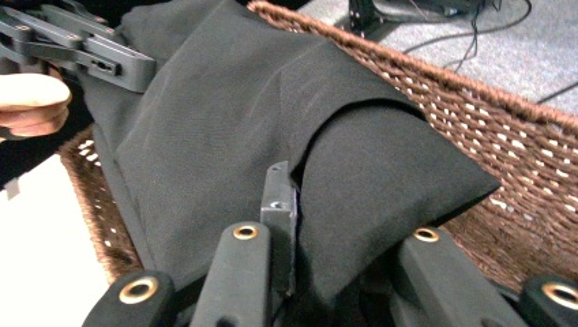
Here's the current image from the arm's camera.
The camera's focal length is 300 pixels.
what is distance between the surface at (181, 213) and the surface at (160, 158)
A. 0.026 meters B. 0.038 meters C. 0.017 meters
B.
what is distance between the surface at (563, 87) and the surface at (266, 48)
A. 2.011 meters B. 0.949 meters C. 0.652 meters D. 1.381 meters
D.
what is distance between the surface at (285, 52) and the surface at (477, 108)
A. 0.082 meters B. 0.149 meters C. 0.045 meters D. 0.025 meters
B.
What is the distance between the camera and the surface at (285, 52)?
A. 0.137 meters B. 0.396 meters C. 0.080 meters D. 0.233 meters
A.
